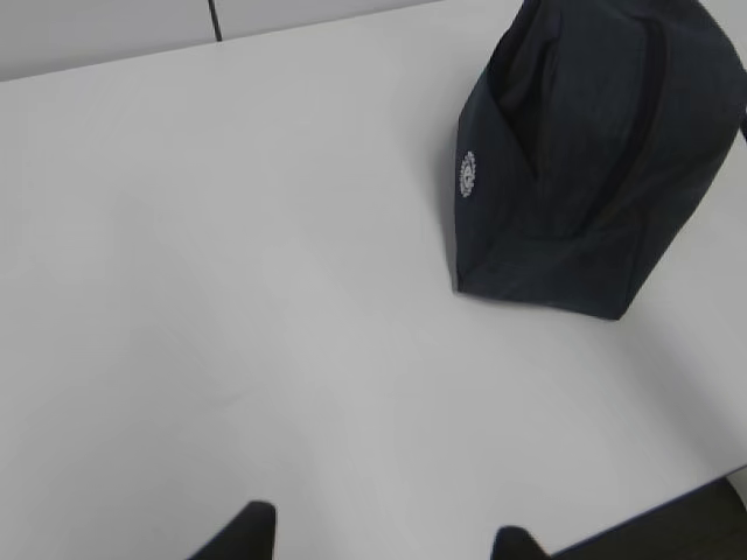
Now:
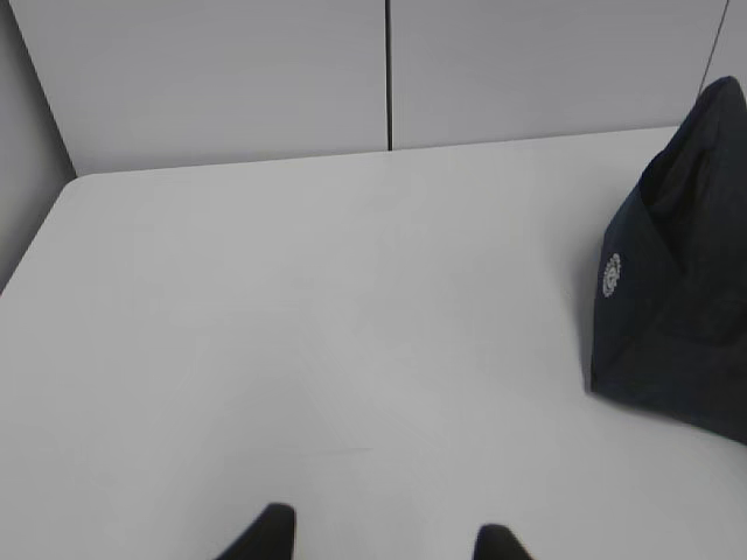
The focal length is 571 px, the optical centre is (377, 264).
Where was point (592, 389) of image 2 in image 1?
[459, 289]
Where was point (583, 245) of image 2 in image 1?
[439, 131]
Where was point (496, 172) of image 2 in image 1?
[341, 56]
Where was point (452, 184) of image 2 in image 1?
[295, 79]
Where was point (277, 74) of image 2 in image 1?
out of view
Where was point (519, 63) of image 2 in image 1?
out of view
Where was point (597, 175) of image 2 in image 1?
[447, 45]
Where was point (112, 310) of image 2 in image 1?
out of view
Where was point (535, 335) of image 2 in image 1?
[401, 241]
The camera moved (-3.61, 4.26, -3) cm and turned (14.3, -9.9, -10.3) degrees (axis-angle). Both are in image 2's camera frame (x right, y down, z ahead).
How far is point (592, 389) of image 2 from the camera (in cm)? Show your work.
In image 1: (459, 289)
Lens distortion: small
Corrected for the turn = (459, 289) rotated by (-14.3, 9.9, 10.3) degrees = (550, 466)
Shift in y = 466 - 389 = 77 px
Pixels from centre = 466 - 264 = 202 px
Depth = (focal length · move down - pixels from centre · move ahead) / shift = (571 · 4.26 - 202 · (-3)) / 77 = (2432.46 - (-606)) / 77 = 3038.46 / 77 = 39.5 cm
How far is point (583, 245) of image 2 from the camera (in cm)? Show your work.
In image 1: (439, 131)
Lens distortion: small
Corrected for the turn = (439, 131) rotated by (-14.3, 9.9, 10.3) degrees = (550, 296)
Shift in y = 296 - 245 = 51 px
Pixels from centre = 296 - 264 = 32 px
Depth = (focal length · move down - pixels from centre · move ahead) / shift = (571 · 4.26 - 32 · (-3)) / 51 = (2432.46 - (-96)) / 51 = 2528.46 / 51 = 49.6 cm
